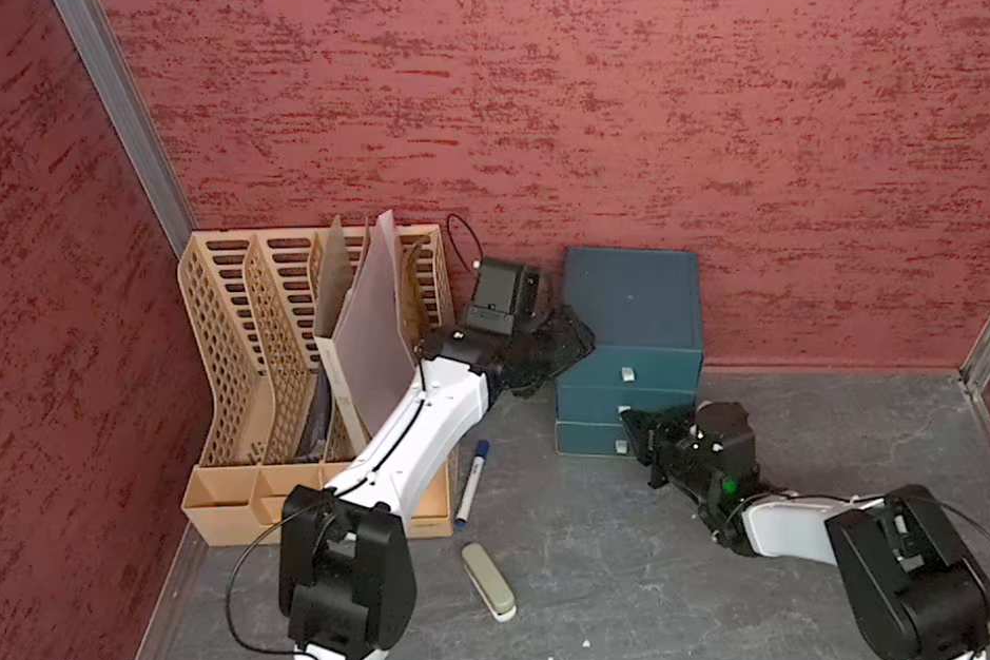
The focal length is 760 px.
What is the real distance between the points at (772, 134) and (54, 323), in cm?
85.4
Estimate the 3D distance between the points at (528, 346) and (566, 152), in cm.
31.1
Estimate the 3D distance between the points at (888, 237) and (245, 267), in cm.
87.3
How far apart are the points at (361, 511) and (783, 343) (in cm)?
84.6
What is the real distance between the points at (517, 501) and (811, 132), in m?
0.614
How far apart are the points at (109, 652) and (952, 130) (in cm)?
121.9
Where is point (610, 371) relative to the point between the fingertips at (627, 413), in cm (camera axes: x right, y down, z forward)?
-2.5, -5.2, -5.7
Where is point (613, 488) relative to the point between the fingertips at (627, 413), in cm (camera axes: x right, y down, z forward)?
-1.7, 10.5, 5.9
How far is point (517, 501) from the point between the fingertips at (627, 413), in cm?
20.0
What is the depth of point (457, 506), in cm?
105.0
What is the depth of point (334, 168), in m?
0.999
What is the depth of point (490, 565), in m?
0.969
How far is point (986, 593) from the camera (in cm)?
60.5
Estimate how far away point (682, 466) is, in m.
0.919
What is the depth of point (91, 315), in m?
0.882
